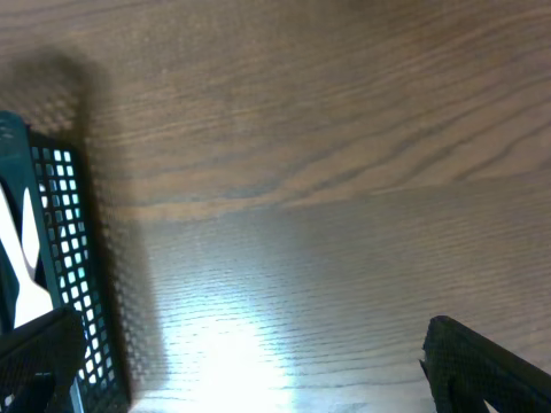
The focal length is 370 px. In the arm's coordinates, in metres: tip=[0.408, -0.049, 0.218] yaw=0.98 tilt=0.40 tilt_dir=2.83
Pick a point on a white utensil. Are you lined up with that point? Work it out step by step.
White utensil: pixel (33, 304)
Spot straight below the gripper: (283, 233)
Offset right in the picture ≈ -0.224 m
Offset up in the picture ≈ -0.068 m
Picture right, in the arm's axes = (cos(yaw), sin(yaw)) = (cos(0.98), sin(0.98)) = (0.557, 0.830)
Picture up, in the arm's axes = (-sin(yaw), cos(yaw)) = (-0.830, 0.557)
Move = offset right · picture right + offset up · picture up = -0.224 · (0.557, 0.830) + (-0.068) · (-0.830, 0.557) = (-0.068, -0.224) m
New position = tip + move = (0.408, -0.049) + (-0.068, -0.224) = (0.340, -0.273) m
Distance to move = √((-0.068)² + (-0.224)²) = 0.234 m
Lined up (within 0.02 m)? 0.234 ≥ 0.02, so no
